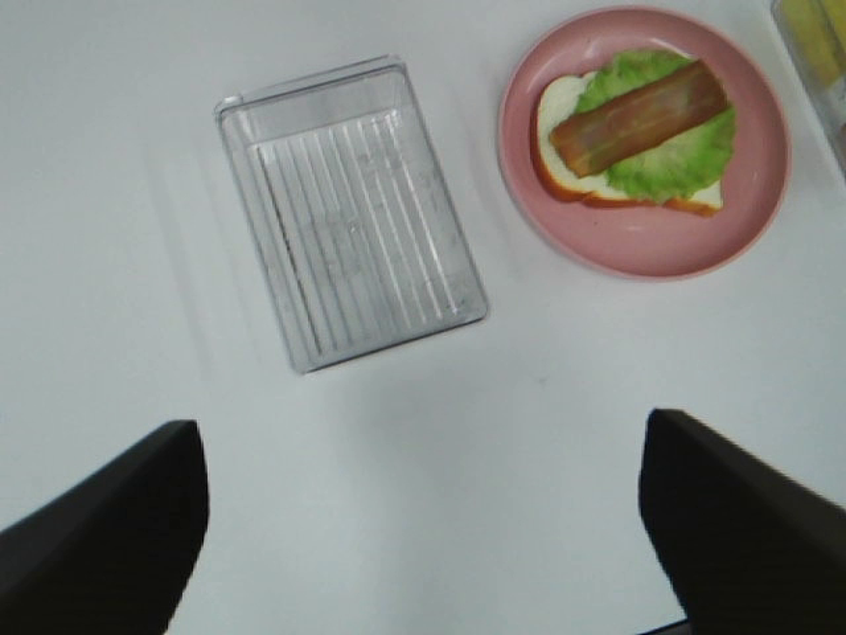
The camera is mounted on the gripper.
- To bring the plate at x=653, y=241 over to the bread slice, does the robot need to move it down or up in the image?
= up
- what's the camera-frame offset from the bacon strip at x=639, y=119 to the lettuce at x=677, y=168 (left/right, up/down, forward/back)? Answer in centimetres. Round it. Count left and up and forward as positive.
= [-3, -3, 0]
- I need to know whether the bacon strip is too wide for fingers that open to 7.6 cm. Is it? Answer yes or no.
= no
